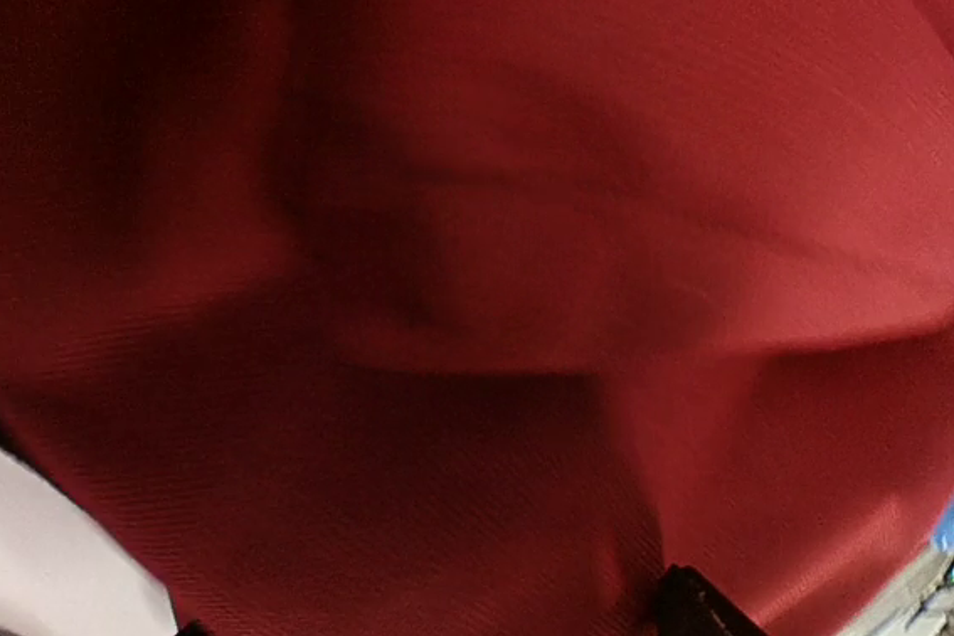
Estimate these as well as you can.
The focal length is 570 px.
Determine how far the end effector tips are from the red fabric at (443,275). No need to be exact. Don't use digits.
fifty-seven millimetres
